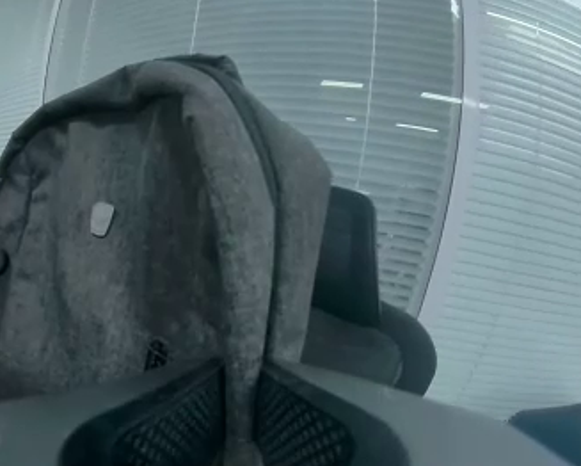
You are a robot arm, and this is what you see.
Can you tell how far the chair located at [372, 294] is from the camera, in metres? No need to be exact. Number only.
0.34

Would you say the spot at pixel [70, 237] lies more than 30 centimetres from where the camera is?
nope

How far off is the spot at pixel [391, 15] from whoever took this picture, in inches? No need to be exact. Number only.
17

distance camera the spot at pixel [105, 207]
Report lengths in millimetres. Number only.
142

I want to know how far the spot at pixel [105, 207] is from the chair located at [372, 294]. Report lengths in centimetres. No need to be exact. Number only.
31

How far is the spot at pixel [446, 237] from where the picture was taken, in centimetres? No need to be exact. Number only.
47

